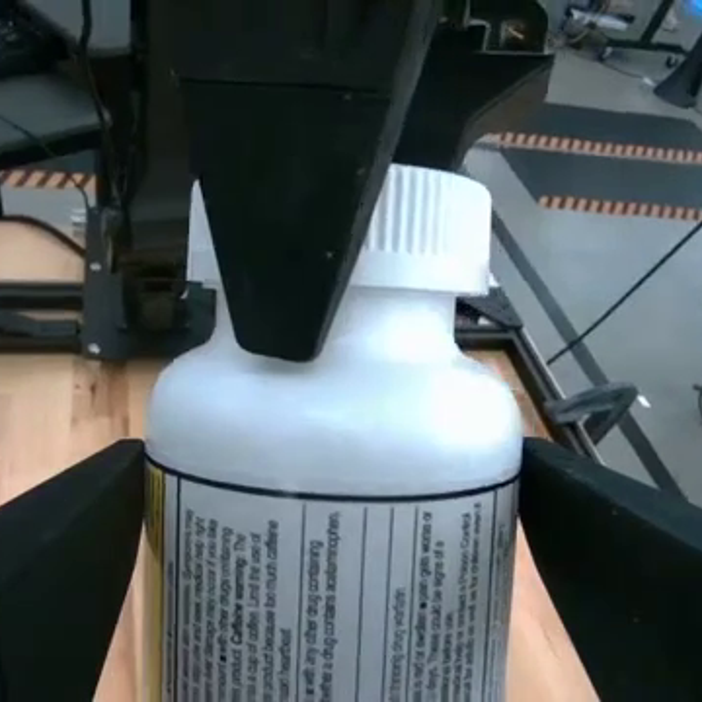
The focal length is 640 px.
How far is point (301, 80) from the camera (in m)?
0.078
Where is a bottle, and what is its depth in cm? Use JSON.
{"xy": [336, 461], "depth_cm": 8.4}
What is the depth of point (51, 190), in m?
1.562
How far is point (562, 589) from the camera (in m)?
0.092
